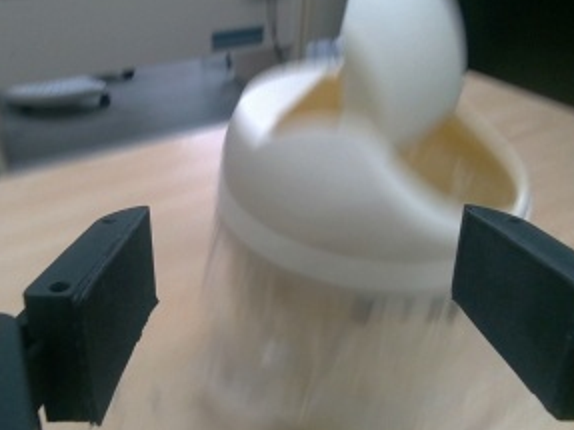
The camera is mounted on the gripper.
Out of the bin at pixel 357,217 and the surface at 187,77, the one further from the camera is the surface at 187,77.
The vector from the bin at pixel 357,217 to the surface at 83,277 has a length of 9.5 centimetres.
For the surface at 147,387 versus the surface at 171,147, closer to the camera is the surface at 147,387.
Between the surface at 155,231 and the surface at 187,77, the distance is 200.3 centimetres.
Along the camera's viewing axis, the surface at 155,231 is 37.1 centimetres out.
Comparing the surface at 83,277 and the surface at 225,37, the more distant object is the surface at 225,37.
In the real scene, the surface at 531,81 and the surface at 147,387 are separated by 145.9 centimetres, point to point.
